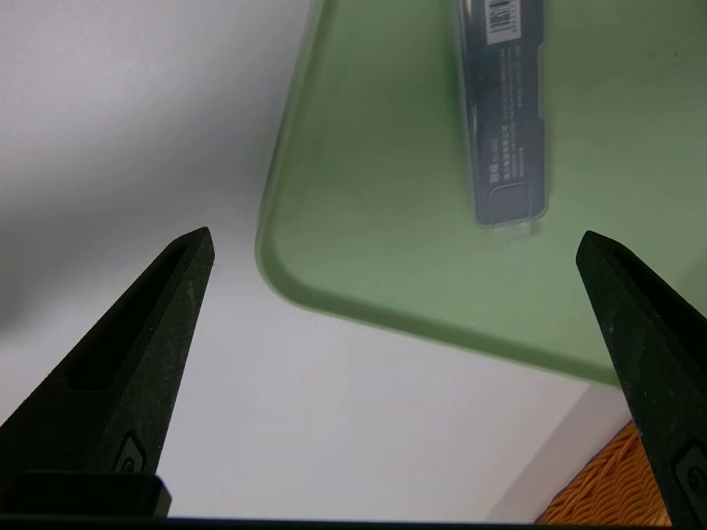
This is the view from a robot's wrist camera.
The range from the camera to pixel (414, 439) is 12.8 inches.
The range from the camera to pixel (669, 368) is 3.2 inches.
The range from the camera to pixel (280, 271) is 10.0 inches.
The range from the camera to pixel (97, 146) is 8.6 inches.
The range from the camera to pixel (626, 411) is 12.4 inches.
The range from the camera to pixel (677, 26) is 7.7 inches.
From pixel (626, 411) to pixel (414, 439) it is 5.6 inches.
